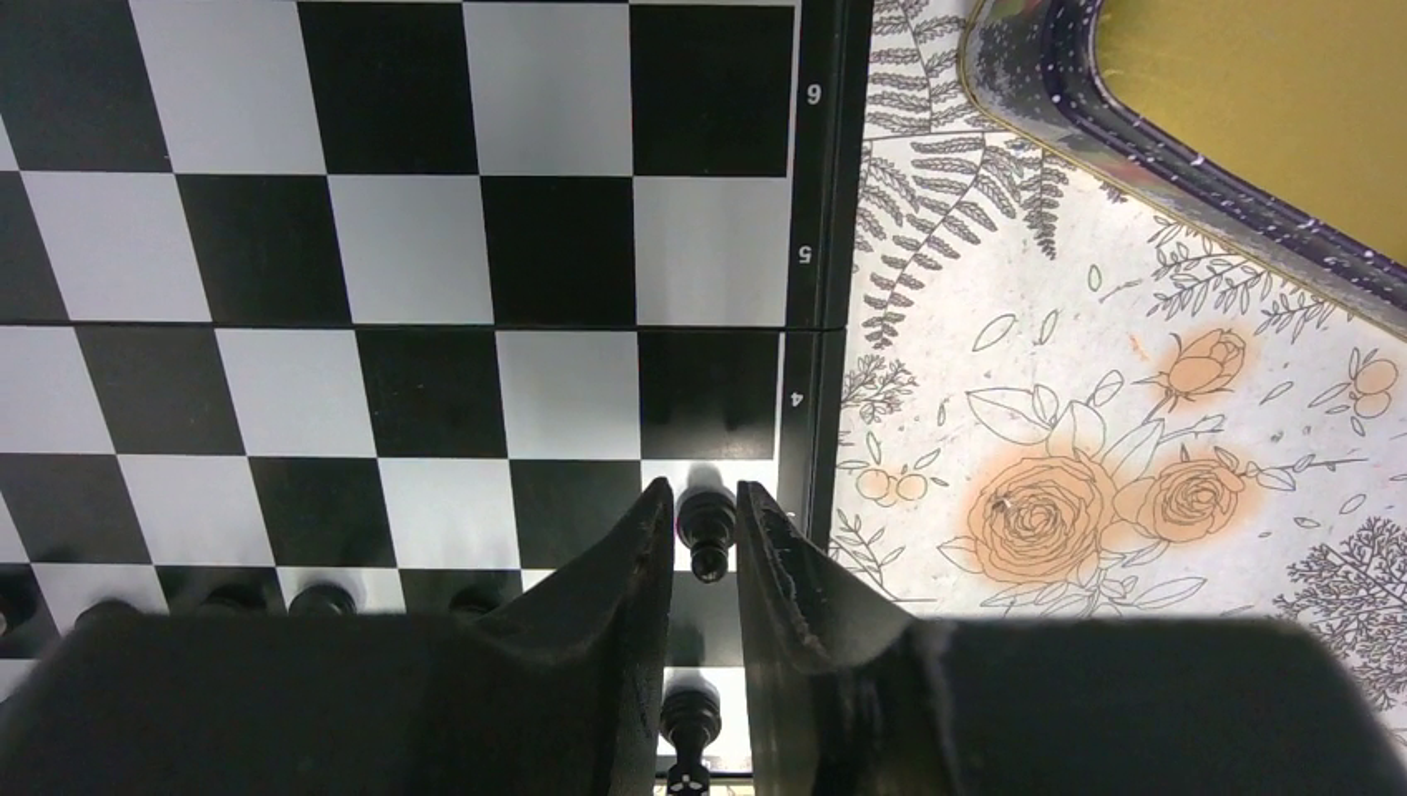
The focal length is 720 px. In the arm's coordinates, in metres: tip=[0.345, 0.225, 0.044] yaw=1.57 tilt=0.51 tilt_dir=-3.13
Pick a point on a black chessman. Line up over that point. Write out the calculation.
Black chessman: pixel (705, 506)
Going straight down, the gripper lands at: (708, 449)
Gap right in the image: about -0.001 m
Gap up in the image: about -0.014 m
Image right, in the arm's axes = (cos(yaw), sin(yaw)) = (cos(1.57), sin(1.57)) = (0.001, 1.000)
Image up, in the arm's axes = (-sin(yaw), cos(yaw)) = (-1.000, 0.001)
Move = gap right * image right + gap up * image up = -0.001 * (0.001, 1.000) + (-0.014) * (-1.000, 0.001) = (0.014, -0.001) m
Goal = tip + move = (0.345, 0.225) + (0.014, -0.001) = (0.359, 0.224) m
Length of the move = sqrt(0.014^2 + (-0.001)^2) = 0.014 m
Lined up before moving (within 0.02 m)? 0.014 < 0.02, so yes
